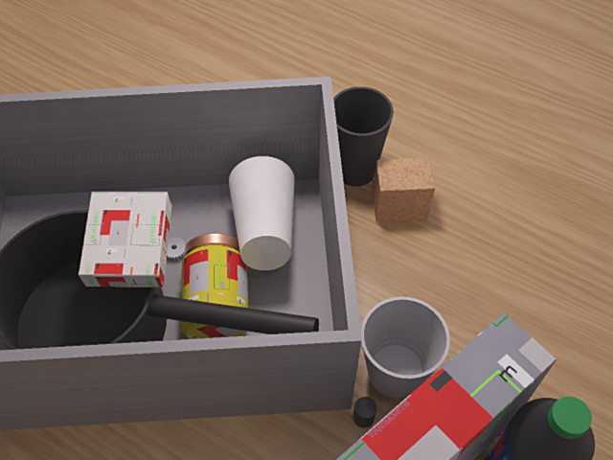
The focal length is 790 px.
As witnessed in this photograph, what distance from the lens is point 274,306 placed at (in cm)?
86.6

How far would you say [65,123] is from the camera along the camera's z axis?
83.8 centimetres

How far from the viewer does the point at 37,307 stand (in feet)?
2.817

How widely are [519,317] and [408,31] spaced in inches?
17.64

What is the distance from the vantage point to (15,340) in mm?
828

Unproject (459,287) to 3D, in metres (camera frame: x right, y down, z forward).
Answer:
(0.170, 0.064, 0.884)

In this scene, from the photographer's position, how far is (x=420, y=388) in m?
0.653

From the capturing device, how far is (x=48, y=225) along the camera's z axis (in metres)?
0.821

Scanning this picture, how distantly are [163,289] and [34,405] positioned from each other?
0.195 metres

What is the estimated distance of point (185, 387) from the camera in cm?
72.7

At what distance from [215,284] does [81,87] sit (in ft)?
1.311

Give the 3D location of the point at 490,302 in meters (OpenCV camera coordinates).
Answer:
(0.203, 0.080, 0.874)

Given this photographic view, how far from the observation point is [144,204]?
78.0cm

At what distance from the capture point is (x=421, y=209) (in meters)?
0.912

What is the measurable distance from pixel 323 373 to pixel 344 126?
0.333 metres

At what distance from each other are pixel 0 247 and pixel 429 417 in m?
0.542

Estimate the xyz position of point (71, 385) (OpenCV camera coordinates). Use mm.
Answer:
(-213, 141, 705)
